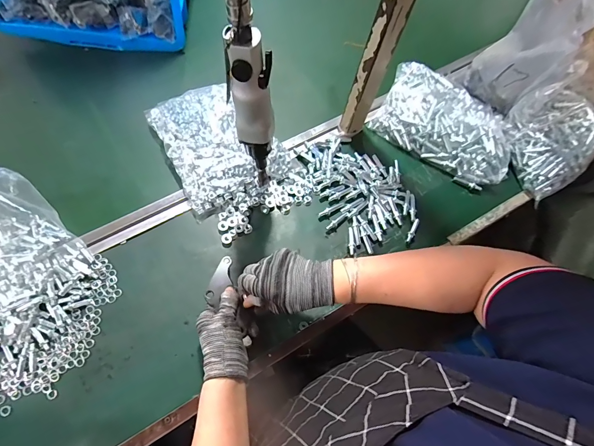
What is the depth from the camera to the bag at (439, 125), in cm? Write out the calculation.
Edges: (387, 94), (509, 166)
True size across the line of sight ≈ 26.5 cm
Apparent size = sqrt((509 - 387)^2 + (166 - 94)^2) = 142 px
Focal length ≈ 320 px
Distance from the camera = focal length * true size / apparent size = 320 * 26.5 / 142 = 59.7 cm
